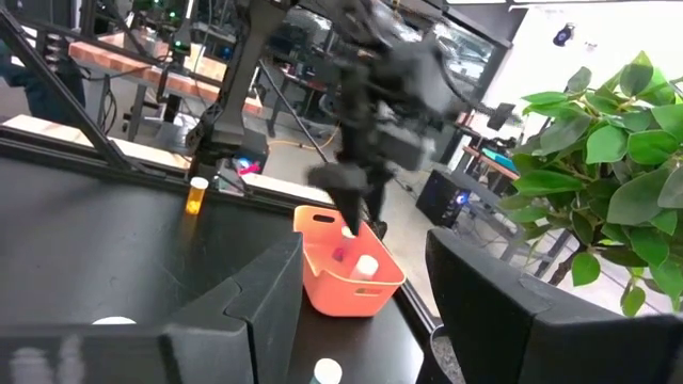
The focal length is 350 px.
How far must I translate sideways so my jaws align with the white cap at (328, 368)? Use inches. Just the number. Positive means right.
Answer:
-1
Per the end effector's camera, does it need to go up or down to point at the white cap at (328, 368)?
Answer:
down
I need the approach-axis distance from the fingertips to the white cap at (328, 368). Use inches. Just the number.
Answer:
6
